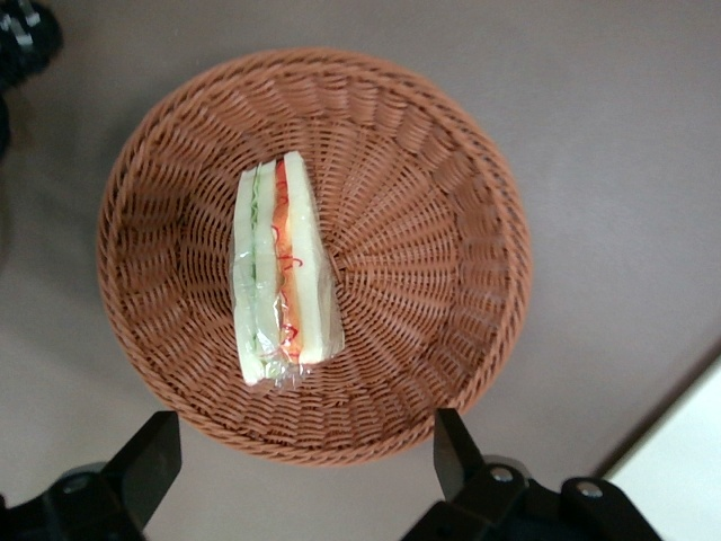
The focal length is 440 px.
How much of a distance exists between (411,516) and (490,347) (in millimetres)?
218

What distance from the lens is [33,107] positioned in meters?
0.321

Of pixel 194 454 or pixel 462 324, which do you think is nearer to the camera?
pixel 462 324

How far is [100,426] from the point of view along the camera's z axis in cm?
39.4

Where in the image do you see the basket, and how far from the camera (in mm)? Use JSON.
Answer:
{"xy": [473, 213], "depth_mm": 307}

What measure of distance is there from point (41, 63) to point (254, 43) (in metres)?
0.146

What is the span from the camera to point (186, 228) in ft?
1.097

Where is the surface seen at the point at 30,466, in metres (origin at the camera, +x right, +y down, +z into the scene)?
(-0.310, 0.176, 0.406)

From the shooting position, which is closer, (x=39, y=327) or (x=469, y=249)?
(x=469, y=249)

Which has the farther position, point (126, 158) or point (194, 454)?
point (194, 454)

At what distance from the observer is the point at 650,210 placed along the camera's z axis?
0.337 metres

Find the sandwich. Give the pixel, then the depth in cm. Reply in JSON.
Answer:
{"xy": [282, 271], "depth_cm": 25.6}

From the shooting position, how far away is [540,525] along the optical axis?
100 millimetres

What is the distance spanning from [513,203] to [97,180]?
30.8 centimetres

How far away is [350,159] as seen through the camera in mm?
316

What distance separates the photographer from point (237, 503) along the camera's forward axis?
41.7cm

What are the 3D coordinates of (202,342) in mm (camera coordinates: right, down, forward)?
(-134, 54, 361)

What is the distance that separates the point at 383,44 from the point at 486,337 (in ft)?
0.728

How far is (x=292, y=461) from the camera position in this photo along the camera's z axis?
0.340 metres
